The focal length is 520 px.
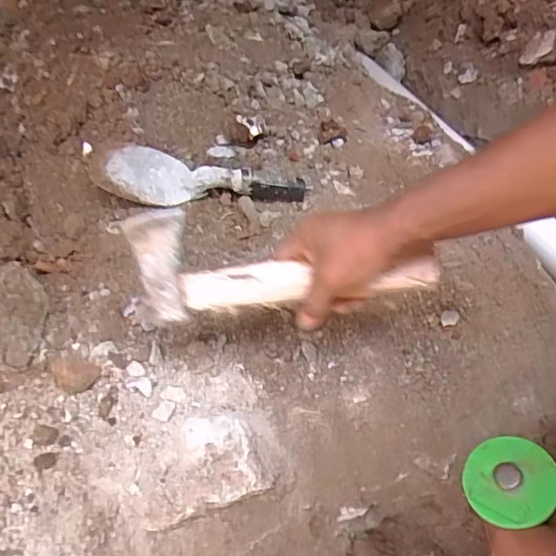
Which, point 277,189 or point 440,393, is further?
point 277,189

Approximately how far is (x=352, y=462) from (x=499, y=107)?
885 millimetres

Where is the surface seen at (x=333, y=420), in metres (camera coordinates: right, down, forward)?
(0.062, 0.158, 0.580)

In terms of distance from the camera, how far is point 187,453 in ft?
1.716

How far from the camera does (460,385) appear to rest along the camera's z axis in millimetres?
623

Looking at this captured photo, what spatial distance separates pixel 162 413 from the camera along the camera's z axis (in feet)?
1.807

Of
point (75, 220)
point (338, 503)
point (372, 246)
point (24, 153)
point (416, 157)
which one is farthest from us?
point (416, 157)

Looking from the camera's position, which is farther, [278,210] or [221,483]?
[278,210]

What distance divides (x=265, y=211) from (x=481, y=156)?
1.177 feet

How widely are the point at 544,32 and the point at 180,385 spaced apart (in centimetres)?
106.3

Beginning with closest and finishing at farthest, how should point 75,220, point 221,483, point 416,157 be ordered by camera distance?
point 221,483 → point 75,220 → point 416,157

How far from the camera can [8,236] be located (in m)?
0.645

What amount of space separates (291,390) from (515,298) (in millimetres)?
340

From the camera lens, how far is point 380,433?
0.598m

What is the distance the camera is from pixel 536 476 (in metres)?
0.426

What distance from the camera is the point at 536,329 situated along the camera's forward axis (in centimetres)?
69.0

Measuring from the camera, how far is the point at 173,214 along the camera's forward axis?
0.467 meters

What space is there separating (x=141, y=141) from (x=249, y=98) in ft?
0.630

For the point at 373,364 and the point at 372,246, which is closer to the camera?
the point at 372,246

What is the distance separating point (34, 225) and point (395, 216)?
1.556 ft

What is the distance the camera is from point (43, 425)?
0.552 m

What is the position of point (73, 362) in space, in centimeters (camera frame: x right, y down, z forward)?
(-21.8, 9.0, 56.9)

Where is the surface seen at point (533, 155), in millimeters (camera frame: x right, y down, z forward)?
(168, -81, 338)
